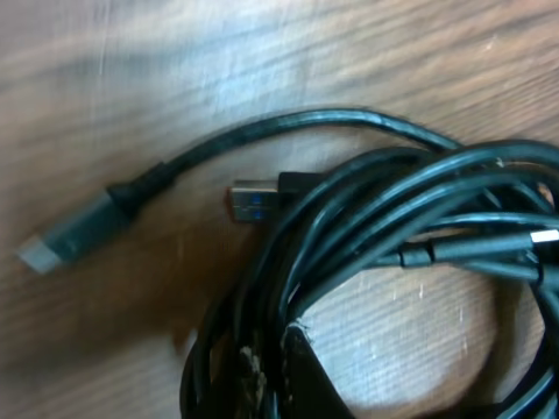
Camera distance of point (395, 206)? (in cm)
10 cm
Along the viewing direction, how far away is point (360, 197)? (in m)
0.10 m
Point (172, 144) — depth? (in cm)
10 cm
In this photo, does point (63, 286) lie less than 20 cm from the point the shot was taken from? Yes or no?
yes
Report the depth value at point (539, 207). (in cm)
11 cm
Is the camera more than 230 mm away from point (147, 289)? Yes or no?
no
